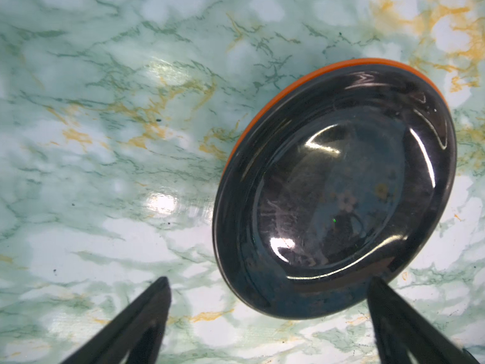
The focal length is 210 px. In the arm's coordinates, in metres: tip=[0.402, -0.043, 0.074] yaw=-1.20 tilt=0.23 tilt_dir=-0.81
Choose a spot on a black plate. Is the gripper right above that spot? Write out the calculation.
Black plate: pixel (341, 128)
Spot straight below the gripper: (254, 245)
Gap right in the image: about 0.052 m
Gap up in the image: about 0.057 m
Image right, in the arm's axes = (cos(yaw), sin(yaw)) = (cos(-1.20), sin(-1.20)) = (0.362, -0.932)
Image up, in the arm's axes = (-sin(yaw), cos(yaw)) = (0.932, 0.362)
Move = gap right * image right + gap up * image up = 0.052 * (0.362, -0.932) + 0.057 * (0.932, 0.362) = (0.072, -0.028) m
New position = tip + move = (0.402, -0.043) + (0.072, -0.028) = (0.474, -0.071) m
Distance to move = sqrt(0.072^2 + (-0.028)^2) = 0.077 m
Lined up (within 0.02 m)? 0.077 >= 0.02, so no
